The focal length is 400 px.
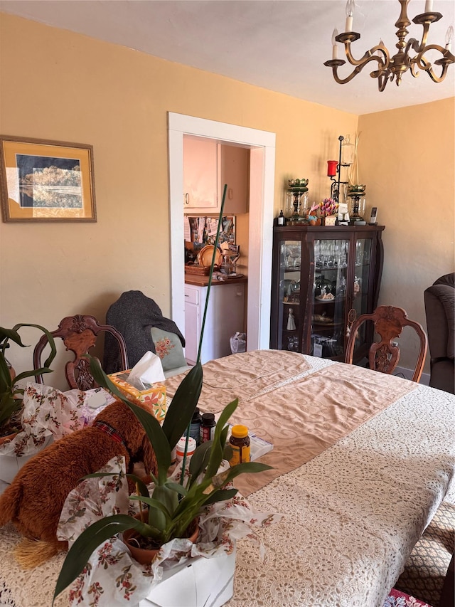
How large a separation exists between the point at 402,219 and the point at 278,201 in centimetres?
117

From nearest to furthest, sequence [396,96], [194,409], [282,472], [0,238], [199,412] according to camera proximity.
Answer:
1. [194,409]
2. [282,472]
3. [199,412]
4. [0,238]
5. [396,96]

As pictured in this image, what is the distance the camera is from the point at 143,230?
96.7 inches

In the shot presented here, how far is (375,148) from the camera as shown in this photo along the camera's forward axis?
361cm

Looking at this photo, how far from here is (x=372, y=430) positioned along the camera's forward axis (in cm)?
123

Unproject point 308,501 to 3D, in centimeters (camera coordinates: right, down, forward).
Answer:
(18, 44, 90)

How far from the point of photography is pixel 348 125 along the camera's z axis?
3.61 metres

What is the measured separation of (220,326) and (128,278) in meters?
1.35

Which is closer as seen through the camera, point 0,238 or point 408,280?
point 0,238

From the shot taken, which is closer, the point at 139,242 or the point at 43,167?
the point at 43,167

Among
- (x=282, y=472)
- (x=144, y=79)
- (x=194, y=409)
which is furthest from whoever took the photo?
(x=144, y=79)

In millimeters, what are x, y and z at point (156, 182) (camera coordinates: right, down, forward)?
(-431, -736, 2461)

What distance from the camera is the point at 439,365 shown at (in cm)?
252

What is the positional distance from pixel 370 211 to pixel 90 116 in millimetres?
2607

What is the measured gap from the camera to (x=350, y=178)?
12.4 ft

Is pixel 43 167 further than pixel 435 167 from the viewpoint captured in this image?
No

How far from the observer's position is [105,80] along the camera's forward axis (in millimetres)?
2174

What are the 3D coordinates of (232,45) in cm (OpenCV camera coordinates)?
(3, -138, 215)

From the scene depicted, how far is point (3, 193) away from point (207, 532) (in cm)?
186

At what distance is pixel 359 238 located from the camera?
3.44m

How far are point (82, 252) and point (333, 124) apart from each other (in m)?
2.46

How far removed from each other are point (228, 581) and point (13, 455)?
518 mm

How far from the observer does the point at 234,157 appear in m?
3.44
